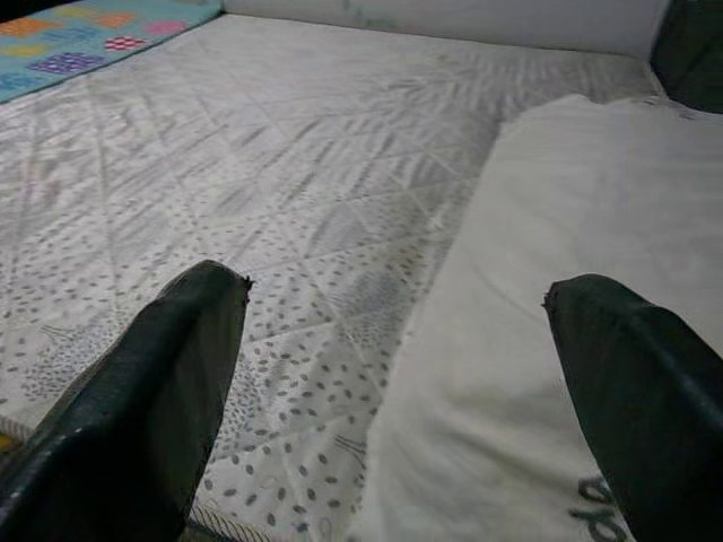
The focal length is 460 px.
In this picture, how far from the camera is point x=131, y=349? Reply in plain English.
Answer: The estimated depth of point x=131, y=349 from the camera is 63 millimeters.
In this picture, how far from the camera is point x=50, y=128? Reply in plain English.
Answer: The estimated depth of point x=50, y=128 from the camera is 779 millimeters.
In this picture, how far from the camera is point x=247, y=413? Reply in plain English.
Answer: The estimated depth of point x=247, y=413 from the camera is 368 millimeters.
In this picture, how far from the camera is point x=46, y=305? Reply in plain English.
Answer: The estimated depth of point x=46, y=305 from the camera is 454 millimeters.
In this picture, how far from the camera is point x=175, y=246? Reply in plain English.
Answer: The estimated depth of point x=175, y=246 from the camera is 530 millimeters.
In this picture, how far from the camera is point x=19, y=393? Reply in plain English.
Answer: The estimated depth of point x=19, y=393 from the camera is 378 millimeters.
